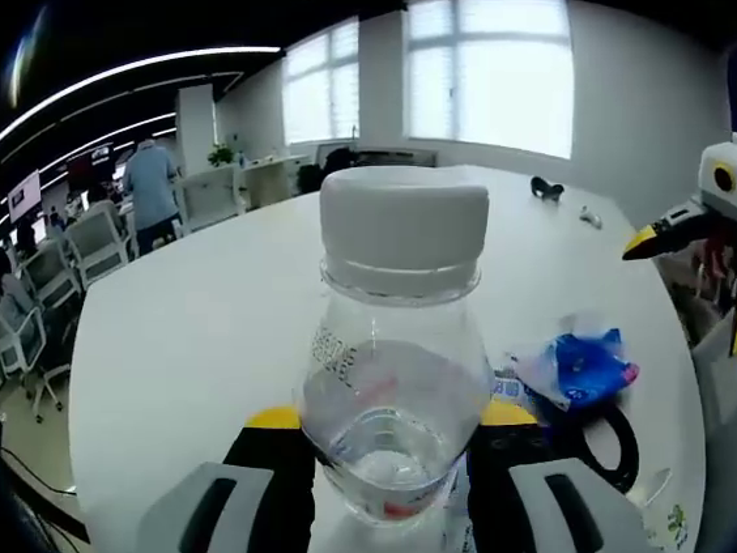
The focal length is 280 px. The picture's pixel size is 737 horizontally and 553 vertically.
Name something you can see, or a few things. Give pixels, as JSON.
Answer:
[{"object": "clear plastic bottle", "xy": [393, 357]}]

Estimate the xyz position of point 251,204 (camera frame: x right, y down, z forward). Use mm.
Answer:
(-1672, -1030, 3611)

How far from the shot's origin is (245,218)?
804 mm

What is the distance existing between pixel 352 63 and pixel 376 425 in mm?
3860

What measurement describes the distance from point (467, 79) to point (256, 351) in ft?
9.265

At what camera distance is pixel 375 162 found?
266.2 cm

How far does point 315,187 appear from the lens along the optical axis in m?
2.657

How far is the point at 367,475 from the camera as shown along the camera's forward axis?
70 millimetres

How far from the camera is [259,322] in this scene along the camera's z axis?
0.349 m

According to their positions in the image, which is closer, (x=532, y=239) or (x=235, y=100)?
(x=532, y=239)

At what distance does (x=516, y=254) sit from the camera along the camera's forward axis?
0.498 m

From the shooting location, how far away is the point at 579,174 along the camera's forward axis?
169.3 centimetres

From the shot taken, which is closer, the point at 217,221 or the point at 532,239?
the point at 532,239

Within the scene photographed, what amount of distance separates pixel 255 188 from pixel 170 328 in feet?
11.442

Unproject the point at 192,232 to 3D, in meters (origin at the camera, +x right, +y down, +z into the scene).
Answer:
(-1.223, -0.317, 1.625)

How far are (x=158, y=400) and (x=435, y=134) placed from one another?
2917mm

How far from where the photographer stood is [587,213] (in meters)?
0.723

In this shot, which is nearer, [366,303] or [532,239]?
[366,303]
